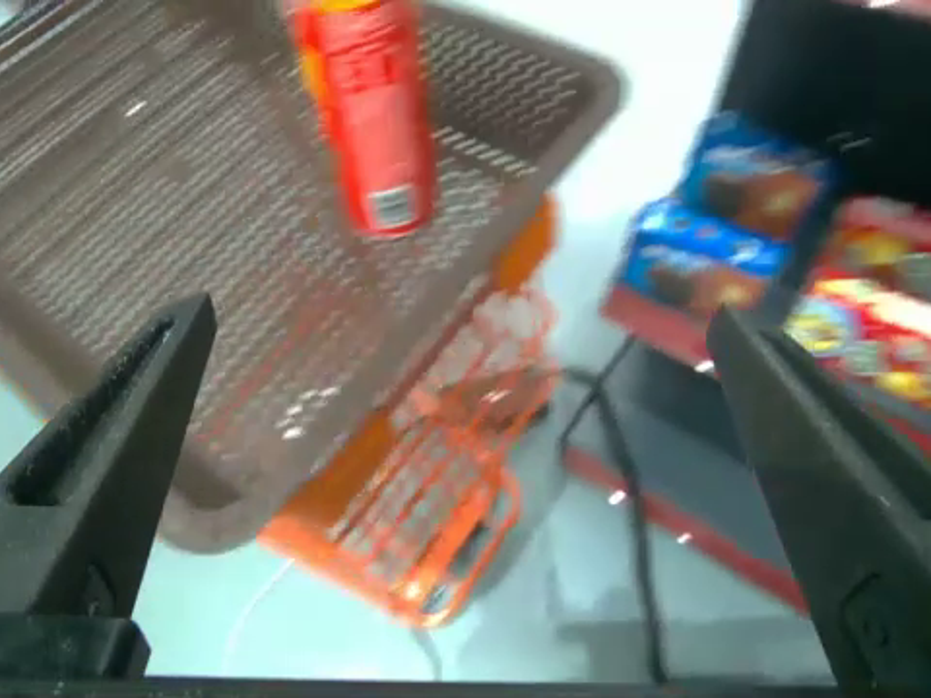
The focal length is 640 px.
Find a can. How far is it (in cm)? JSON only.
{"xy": [357, 35], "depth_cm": 29.9}
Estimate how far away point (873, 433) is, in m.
0.092
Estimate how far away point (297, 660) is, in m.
1.016
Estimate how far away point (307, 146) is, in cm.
48.5
